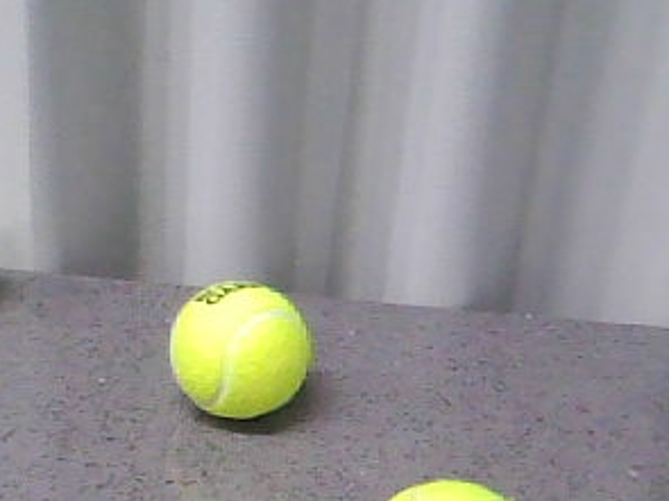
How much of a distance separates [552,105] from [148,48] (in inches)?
9.53

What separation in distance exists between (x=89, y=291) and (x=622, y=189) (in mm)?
328

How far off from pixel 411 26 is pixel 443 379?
20.3cm

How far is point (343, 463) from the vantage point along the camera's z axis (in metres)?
0.518

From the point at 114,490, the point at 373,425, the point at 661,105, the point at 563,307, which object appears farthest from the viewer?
the point at 563,307

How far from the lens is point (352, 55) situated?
0.665m

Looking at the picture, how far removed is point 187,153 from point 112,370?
160mm

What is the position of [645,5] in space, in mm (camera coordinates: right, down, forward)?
(173, -137, 652)

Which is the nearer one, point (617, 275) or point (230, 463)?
point (230, 463)

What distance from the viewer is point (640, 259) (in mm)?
698

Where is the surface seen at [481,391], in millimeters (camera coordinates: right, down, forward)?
(78, 75, 598)

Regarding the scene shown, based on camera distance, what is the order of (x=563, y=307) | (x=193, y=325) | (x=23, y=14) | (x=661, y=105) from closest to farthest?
(x=193, y=325) < (x=23, y=14) < (x=661, y=105) < (x=563, y=307)

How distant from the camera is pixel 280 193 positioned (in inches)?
26.93

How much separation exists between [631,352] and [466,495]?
29.8cm

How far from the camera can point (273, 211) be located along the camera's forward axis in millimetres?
687

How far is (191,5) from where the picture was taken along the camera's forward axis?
644mm

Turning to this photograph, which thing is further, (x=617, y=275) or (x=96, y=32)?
(x=617, y=275)

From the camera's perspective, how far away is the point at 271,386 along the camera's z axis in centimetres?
51.9

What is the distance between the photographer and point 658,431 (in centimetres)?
57.3

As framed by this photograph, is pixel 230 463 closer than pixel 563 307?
Yes

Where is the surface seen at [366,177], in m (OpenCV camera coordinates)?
(0.019, -0.044, 0.692)

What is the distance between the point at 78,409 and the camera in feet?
1.772

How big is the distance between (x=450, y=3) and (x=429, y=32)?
0.067 ft
